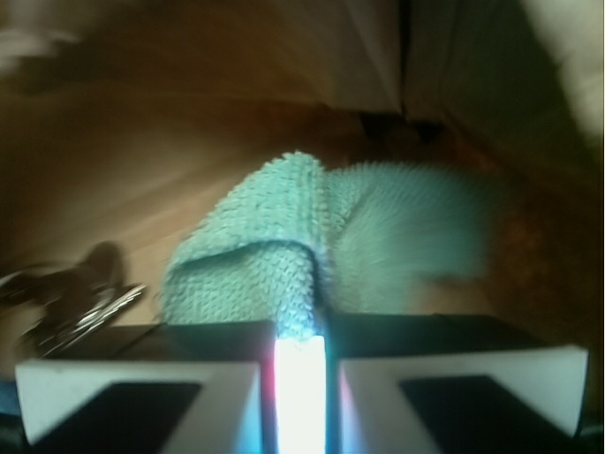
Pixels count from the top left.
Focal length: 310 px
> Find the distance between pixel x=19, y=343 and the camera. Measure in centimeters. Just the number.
11.9
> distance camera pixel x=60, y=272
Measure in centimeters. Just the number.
12.8
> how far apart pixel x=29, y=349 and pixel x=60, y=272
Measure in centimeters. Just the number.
3.3
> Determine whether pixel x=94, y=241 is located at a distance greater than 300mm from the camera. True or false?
false
